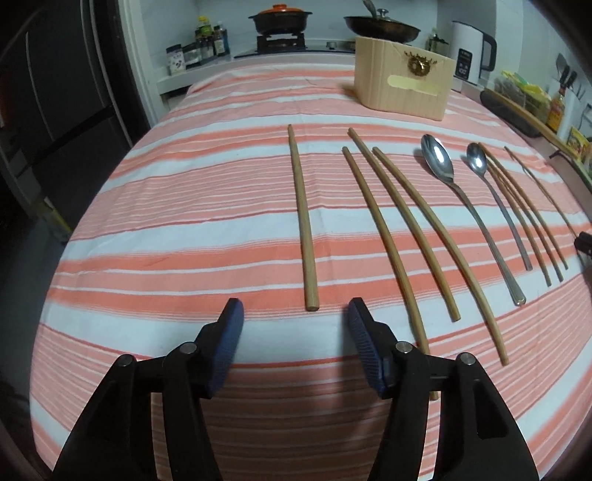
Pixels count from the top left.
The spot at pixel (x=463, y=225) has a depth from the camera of 156mm.
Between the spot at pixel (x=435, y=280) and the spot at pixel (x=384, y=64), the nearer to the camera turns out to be the spot at pixel (x=435, y=280).
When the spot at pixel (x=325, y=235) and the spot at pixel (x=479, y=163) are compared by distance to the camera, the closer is the spot at pixel (x=325, y=235).
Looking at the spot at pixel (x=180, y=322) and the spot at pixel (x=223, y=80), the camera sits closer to the spot at pixel (x=180, y=322).
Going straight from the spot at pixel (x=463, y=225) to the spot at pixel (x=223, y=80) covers 638mm.
